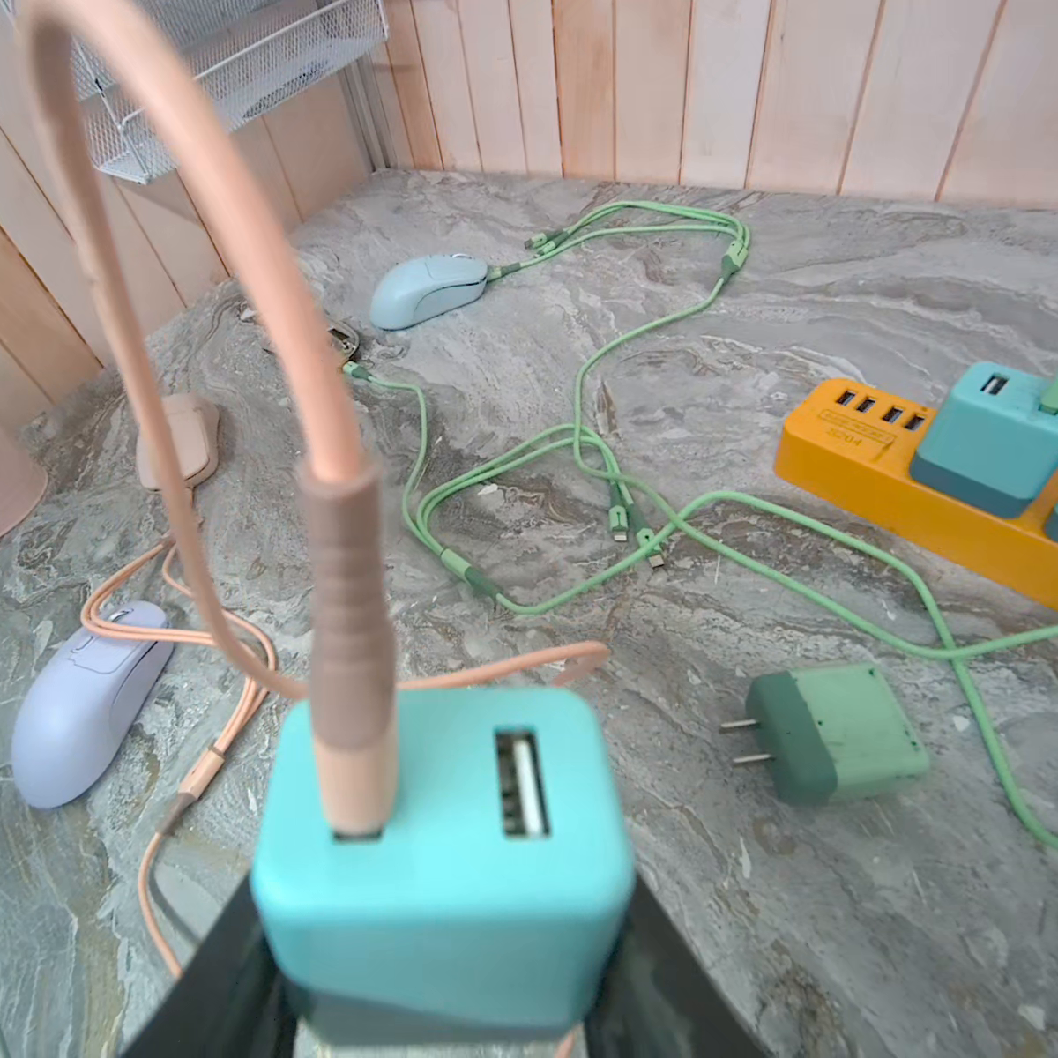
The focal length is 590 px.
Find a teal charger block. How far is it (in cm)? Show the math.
Pixel: (441, 931)
Edge pixels: (251, 874), (632, 858)
Size in the image = √((632 - 251)² + (874 - 858)²) = 381 px
Physical size ≈ 4.1 cm
Depth = focal length · physical size / size in the image = 590 · 4.1 / 381 = 6.3 cm
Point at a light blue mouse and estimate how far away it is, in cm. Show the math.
Pixel: (423, 288)
Edge pixels: (371, 308), (484, 263)
Size in the image = √((484 - 371)² + (308 - 263)²) = 122 px
Physical size ≈ 10.4 cm
Depth = focal length · physical size / size in the image = 590 · 10.4 / 122 = 50.3 cm
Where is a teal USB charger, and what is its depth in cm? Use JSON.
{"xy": [994, 450], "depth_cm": 23.3}
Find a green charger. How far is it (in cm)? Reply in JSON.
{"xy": [835, 733], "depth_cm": 21.5}
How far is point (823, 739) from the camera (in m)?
0.215
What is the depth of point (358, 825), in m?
0.063
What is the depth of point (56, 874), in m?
0.290
